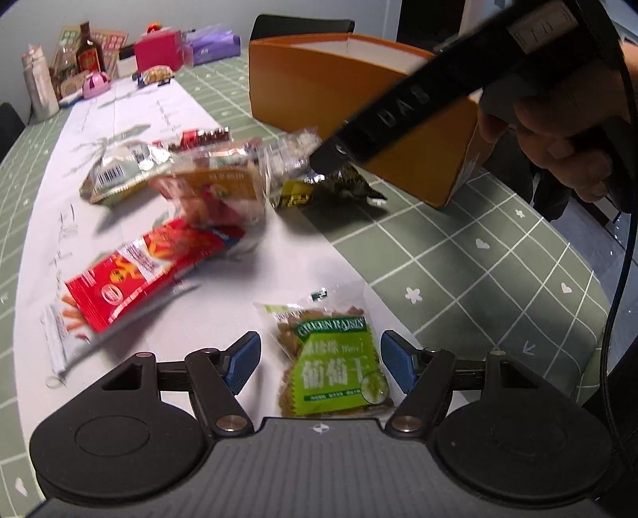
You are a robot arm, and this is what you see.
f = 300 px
Q1. Looking at this photo, is the point at (237,152) farther from the camera than the point at (88,197)? (Y/N)
A1. N

Q2. Please verify whether the lens is less than 300 millimetres from the point at (93,366). (Y/N)
A2. Y

Q3. Please determine how far apart the point at (125,436) and the point at (566,195) are. I need it in millimetres. Tell me briefly.
A3. Close to 1000 millimetres.

Q4. How far off is the point at (447,271) from whoever took this picture? I need it in millimetres. Tell me briefly.
A4. Close to 223 millimetres.

Q5. Any idea how far the point at (129,180) is from the point at (447,271)? I need it in millimetres. Tell me briefly.
A5. Straight line: 298 millimetres.

Q6. What's the camera's distance to the point at (125,436)? I need it in millimetres. Answer in a sentence.
A6. The camera is 47 millimetres from the point at (125,436).

